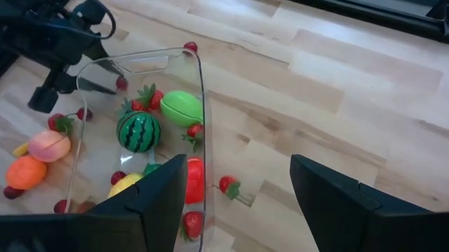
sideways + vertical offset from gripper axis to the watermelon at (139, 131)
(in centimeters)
Left: 12.8 cm and down: 6.4 cm
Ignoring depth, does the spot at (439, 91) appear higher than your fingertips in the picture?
Yes
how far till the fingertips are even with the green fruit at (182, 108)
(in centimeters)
22.2 cm
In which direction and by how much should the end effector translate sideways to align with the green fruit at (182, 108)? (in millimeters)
Left: 72 mm
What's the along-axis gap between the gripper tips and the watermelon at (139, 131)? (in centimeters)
19.7 cm
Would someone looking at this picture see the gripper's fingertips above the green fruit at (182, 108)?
No
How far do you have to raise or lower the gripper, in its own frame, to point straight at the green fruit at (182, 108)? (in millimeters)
Down: 38 mm
